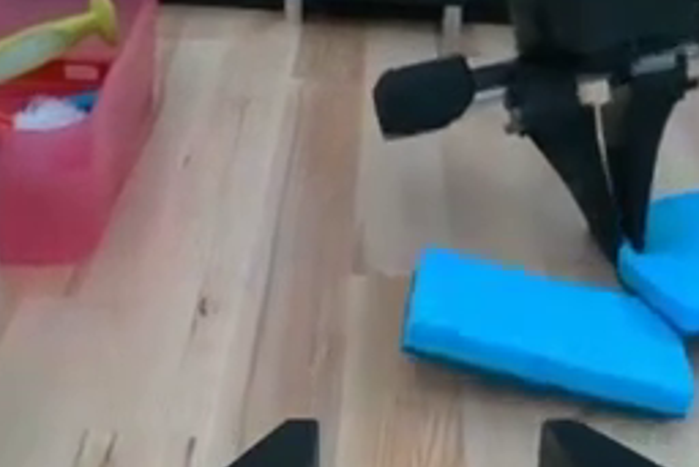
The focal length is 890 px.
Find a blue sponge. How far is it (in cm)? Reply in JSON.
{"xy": [528, 329], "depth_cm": 32.8}
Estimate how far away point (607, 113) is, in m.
0.366
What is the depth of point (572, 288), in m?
0.353
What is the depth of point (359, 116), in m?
0.493
